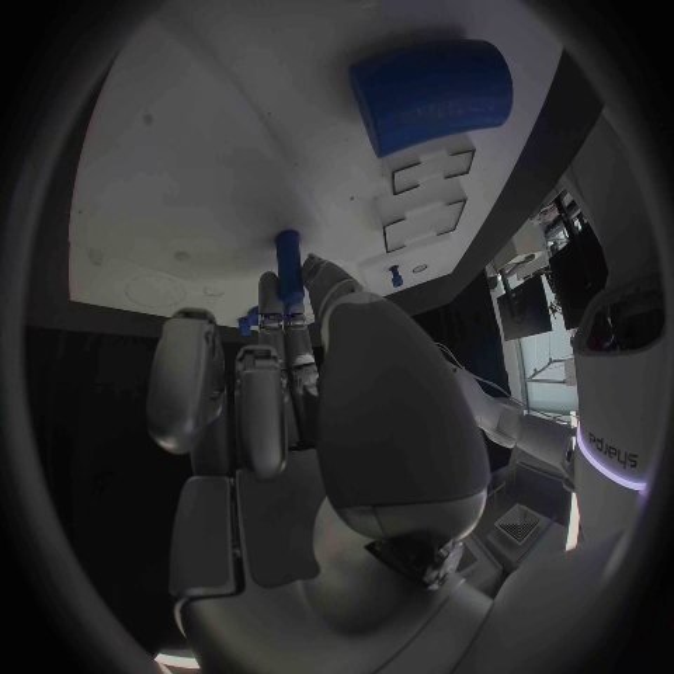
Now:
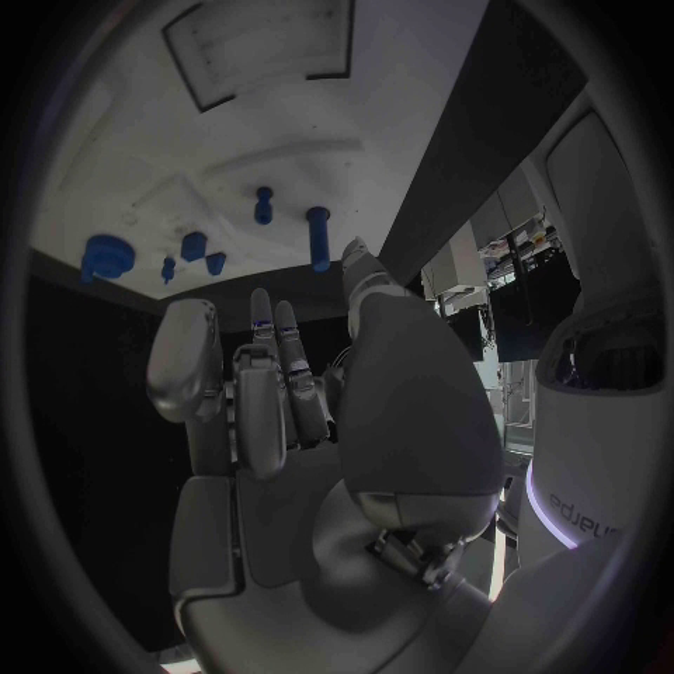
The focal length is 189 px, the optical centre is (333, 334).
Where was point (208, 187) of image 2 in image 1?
[360, 268]
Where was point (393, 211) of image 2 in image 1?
[463, 250]
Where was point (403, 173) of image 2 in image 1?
[470, 234]
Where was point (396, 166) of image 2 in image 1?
[466, 233]
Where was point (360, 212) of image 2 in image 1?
[443, 257]
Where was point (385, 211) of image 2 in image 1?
[458, 251]
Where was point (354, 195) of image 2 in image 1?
[442, 252]
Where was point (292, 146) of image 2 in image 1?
[414, 244]
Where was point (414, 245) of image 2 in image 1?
[477, 259]
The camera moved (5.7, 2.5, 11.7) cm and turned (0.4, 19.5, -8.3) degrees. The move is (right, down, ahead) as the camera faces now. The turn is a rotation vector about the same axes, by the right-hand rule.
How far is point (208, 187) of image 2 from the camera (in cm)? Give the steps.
Same point in image 1: (360, 268)
Lens distortion: too large to triangulate
Depth ≈ 10.6 cm
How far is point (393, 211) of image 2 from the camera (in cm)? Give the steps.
Same point in image 1: (463, 250)
Lens distortion: too large to triangulate
Depth ≈ 17.4 cm
